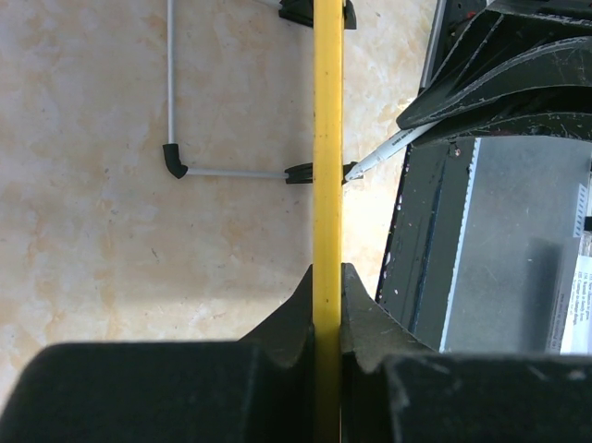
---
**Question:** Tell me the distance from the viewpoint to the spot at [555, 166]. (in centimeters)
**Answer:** 65.7 cm

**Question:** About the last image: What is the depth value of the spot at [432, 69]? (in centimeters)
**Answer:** 47.3 cm

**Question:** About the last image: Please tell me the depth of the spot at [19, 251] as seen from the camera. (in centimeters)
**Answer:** 25.4 cm

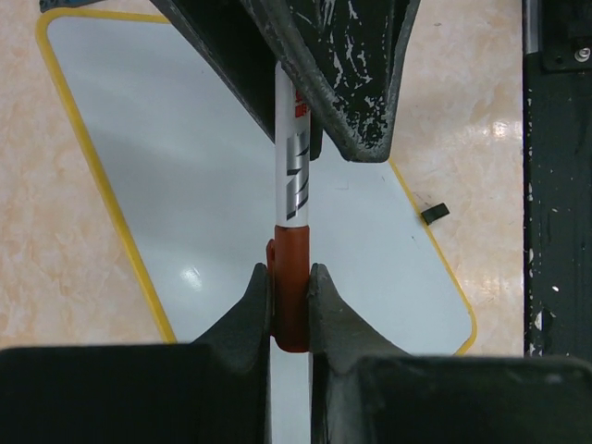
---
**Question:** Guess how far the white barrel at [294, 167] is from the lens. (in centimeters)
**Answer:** 11.6 cm

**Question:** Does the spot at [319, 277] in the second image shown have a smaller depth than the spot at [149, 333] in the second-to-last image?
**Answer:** yes

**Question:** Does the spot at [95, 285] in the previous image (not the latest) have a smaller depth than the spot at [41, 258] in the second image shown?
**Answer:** yes

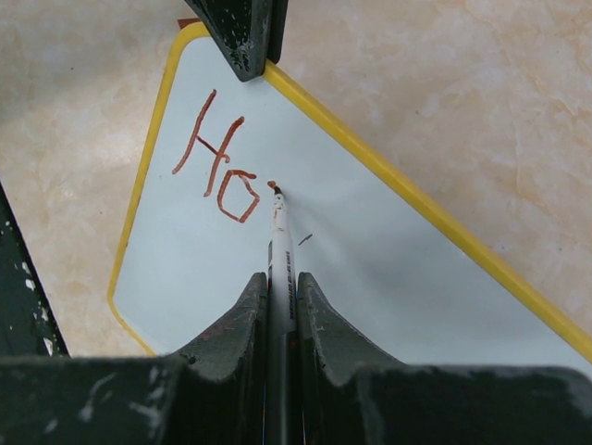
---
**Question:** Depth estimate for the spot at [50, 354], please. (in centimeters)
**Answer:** 36.7 cm

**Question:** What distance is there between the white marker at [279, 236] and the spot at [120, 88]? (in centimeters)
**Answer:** 32.4 cm

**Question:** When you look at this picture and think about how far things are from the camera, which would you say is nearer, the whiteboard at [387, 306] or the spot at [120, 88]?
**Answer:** the whiteboard at [387, 306]

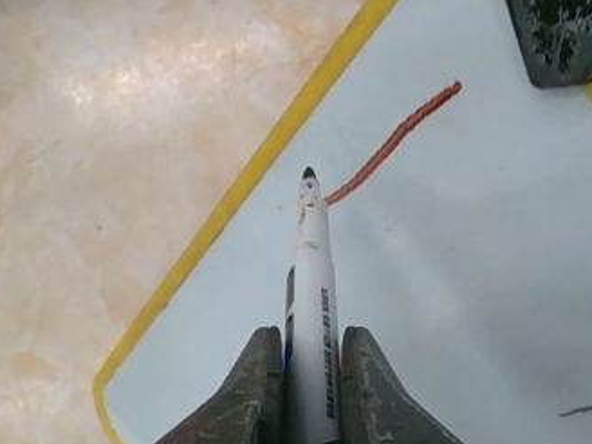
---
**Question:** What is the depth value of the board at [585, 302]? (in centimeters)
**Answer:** 16.4 cm

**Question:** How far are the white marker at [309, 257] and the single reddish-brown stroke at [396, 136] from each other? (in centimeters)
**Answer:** 4.6 cm

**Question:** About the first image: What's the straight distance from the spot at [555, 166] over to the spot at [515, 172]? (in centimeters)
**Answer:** 14.6 cm

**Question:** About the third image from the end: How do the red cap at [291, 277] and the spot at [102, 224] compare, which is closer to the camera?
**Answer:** the red cap at [291, 277]

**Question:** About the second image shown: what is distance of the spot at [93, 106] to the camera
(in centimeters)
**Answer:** 24.2 cm

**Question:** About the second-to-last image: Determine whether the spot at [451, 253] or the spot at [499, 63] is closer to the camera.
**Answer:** the spot at [451, 253]

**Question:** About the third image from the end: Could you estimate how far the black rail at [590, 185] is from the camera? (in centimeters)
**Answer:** 39.4 cm

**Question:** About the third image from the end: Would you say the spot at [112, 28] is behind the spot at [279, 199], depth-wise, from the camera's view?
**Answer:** yes

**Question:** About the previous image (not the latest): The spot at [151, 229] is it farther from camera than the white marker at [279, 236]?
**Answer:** yes

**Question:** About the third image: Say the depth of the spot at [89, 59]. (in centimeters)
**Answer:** 40.1 cm

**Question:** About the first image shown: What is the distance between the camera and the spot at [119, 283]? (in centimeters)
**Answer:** 28.4 cm

